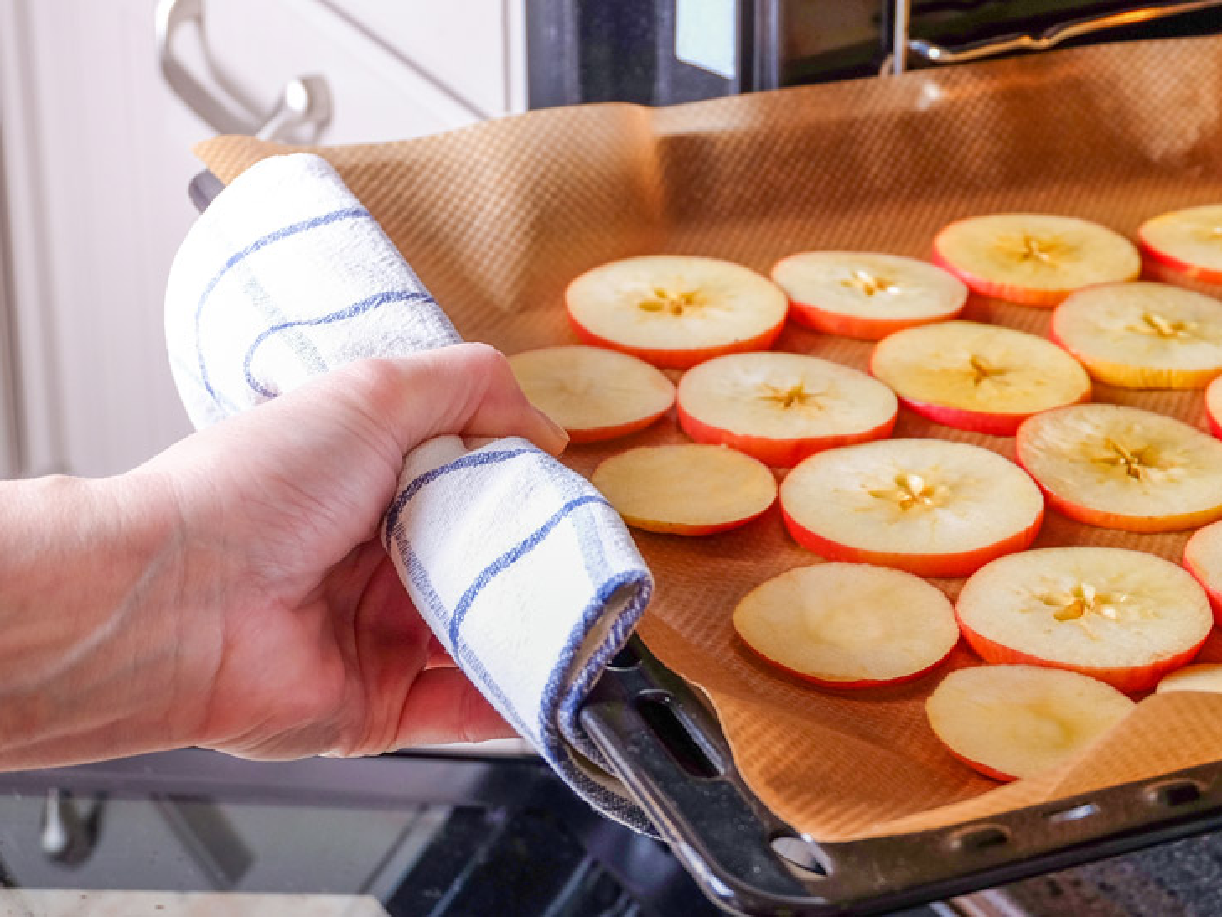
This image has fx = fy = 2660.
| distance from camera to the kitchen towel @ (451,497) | 65.5 cm |
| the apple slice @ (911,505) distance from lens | 77.1 cm |
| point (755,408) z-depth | 81.1 cm |
